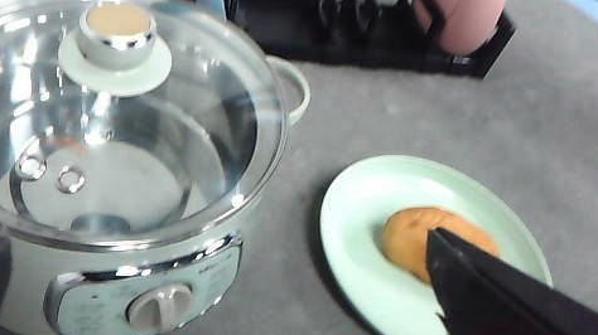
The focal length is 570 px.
From the image, the width of the knob @ column 158, row 310 is estimated at 3.7 cm.
Measured from the camera, the closer of the plate @ column 377, row 185 and the potato @ column 408, row 228 is the potato.
